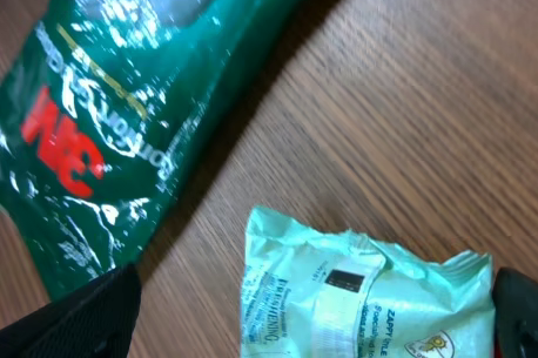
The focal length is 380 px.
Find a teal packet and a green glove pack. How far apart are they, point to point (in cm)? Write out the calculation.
Teal packet: at (347, 298), depth ≈ 9.5 cm
Green glove pack: at (150, 39), depth ≈ 15.6 cm
Difference across the image ≈ 11.2 cm
Depth difference = 15.6 − 9.5 = 6.1 cm
Straight-line distance = √(difference across the image² + depth difference²) = √(11.2² + 6.1²) = 12.8 cm
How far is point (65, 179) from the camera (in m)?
0.176
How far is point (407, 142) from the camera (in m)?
0.130
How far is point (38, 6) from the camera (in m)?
0.224
